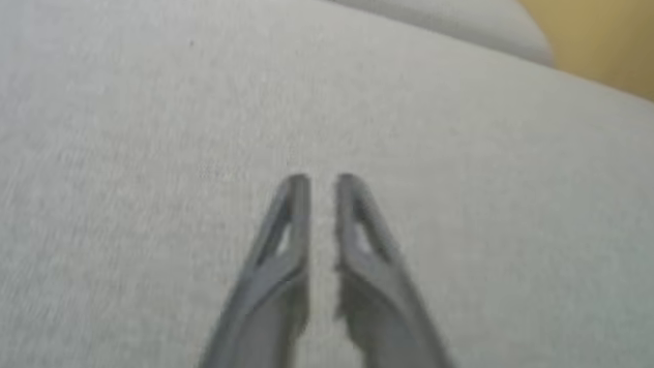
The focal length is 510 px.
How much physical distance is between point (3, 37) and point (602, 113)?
0.483 metres

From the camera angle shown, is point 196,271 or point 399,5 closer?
point 196,271

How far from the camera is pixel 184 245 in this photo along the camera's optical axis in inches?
8.57

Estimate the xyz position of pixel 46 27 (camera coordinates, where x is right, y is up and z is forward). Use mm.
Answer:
(-170, 94, 291)

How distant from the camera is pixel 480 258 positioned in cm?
27.3

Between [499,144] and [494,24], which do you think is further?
[494,24]

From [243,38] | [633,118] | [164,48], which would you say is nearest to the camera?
[164,48]

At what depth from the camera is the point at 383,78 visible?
373 millimetres

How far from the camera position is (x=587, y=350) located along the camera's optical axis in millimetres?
261

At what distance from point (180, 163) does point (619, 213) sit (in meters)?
0.288

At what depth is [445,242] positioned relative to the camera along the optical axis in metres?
0.272

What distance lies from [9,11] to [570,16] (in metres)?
0.806

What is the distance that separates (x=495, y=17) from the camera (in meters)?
0.739

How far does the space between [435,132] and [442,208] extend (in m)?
0.069

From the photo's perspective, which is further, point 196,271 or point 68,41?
point 68,41

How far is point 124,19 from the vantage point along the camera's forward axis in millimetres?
321

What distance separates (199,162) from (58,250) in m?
0.075

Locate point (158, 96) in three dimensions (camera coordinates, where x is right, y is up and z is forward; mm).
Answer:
(-93, 48, 274)

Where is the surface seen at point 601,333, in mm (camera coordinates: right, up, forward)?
(140, -76, 271)

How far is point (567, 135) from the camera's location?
0.406 metres

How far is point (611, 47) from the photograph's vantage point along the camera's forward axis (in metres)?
0.740

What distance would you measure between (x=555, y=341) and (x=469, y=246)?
0.191 ft

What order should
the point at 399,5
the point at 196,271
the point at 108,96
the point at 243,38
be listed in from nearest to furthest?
1. the point at 196,271
2. the point at 108,96
3. the point at 243,38
4. the point at 399,5
